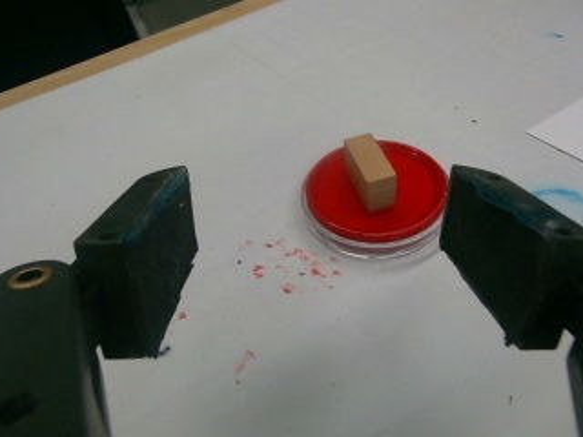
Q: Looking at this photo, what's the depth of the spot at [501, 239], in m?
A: 0.086
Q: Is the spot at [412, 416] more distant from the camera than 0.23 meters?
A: No
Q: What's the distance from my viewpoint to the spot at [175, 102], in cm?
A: 33.6
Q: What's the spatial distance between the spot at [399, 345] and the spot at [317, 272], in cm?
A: 5.3
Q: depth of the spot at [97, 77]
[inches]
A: 15.4
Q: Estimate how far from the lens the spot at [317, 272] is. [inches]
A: 7.8
